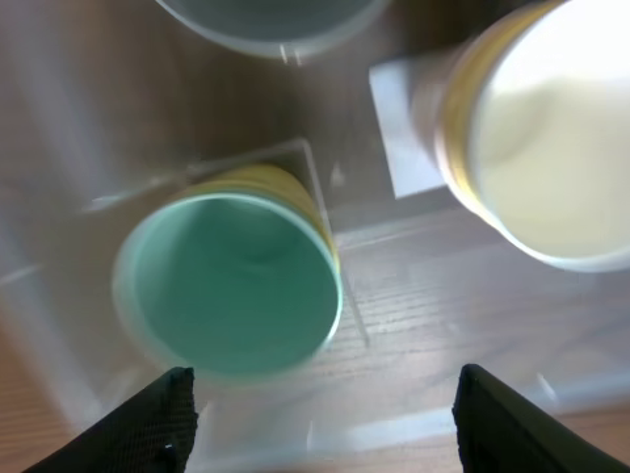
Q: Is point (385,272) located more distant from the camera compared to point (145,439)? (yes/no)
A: Yes.
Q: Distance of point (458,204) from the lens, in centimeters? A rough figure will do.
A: About 26 cm.
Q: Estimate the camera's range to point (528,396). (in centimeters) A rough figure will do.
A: About 31 cm.
